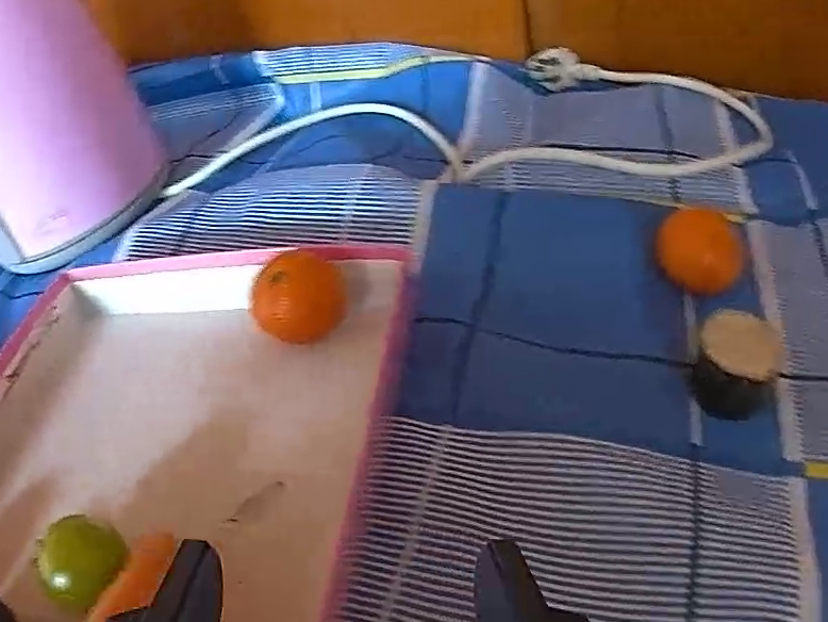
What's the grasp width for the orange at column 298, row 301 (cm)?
3.8
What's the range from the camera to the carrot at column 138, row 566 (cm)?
19.2
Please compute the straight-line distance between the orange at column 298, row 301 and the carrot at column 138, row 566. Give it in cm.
12.0
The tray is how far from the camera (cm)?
27.6
